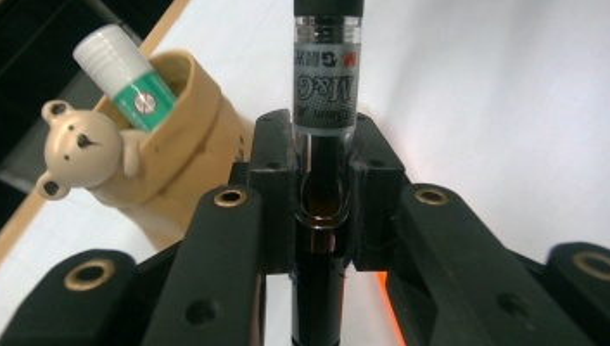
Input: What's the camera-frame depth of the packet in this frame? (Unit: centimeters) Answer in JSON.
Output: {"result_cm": null}
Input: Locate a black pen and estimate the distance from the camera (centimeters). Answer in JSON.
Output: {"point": [325, 63], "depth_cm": 8.4}
